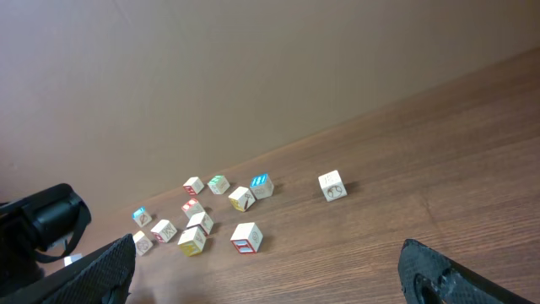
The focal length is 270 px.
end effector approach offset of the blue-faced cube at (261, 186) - 33.4 centimetres
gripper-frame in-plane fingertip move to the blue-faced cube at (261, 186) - left 1.2 centimetres and down 18.0 centimetres
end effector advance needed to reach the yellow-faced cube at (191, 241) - 25.5 centimetres
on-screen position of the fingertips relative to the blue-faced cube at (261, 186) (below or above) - below
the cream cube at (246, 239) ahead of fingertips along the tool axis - 21.1 centimetres
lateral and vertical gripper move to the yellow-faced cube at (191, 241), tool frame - left 11.9 centimetres and down 23.1 centimetres
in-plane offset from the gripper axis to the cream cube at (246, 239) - left 2.9 centimetres and down 18.7 centimetres
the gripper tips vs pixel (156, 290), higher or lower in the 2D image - higher
